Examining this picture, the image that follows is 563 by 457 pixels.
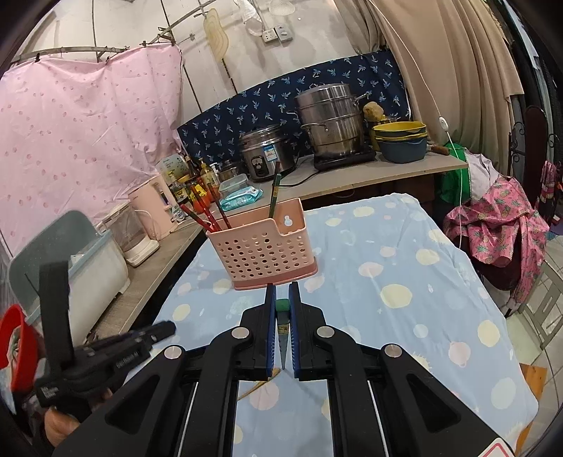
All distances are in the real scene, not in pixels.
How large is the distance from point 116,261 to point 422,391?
0.71m

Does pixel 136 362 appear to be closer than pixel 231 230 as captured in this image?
Yes

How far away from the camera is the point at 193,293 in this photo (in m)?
0.49

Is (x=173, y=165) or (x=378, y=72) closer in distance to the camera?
(x=378, y=72)

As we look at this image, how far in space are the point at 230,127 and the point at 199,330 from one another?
120.5 cm

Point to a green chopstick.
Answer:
(282, 323)

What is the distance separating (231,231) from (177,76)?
1.41m

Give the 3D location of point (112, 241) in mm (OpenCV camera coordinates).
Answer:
(-515, 16, 508)

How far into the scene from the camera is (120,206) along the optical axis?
2.065ft

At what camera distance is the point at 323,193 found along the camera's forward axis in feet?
2.43

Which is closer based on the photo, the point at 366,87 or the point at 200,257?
the point at 200,257

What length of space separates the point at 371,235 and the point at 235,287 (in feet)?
1.08

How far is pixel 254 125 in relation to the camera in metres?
1.19

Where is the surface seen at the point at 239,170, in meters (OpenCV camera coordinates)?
(-0.257, -0.386, 1.228)

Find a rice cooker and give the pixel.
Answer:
[267, 153]

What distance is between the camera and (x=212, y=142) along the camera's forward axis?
1.28 metres

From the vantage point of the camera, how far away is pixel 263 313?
0.09 meters

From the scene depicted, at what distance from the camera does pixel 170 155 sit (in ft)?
4.04

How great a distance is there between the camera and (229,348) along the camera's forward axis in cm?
6.7
